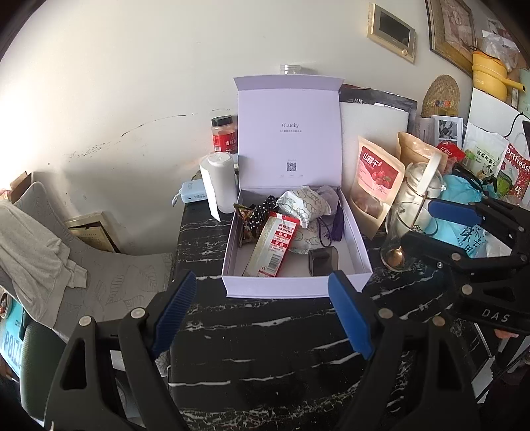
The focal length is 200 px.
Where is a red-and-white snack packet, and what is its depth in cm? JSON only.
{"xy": [272, 245], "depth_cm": 34.2}
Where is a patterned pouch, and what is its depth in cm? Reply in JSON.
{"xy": [301, 206], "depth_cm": 35.0}
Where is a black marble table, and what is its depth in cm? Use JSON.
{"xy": [265, 348], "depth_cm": 24.5}
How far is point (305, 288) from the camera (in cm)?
28.7
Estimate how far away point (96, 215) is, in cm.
65.5
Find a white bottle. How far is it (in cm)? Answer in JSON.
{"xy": [220, 186], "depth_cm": 42.3}
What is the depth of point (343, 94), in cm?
49.5
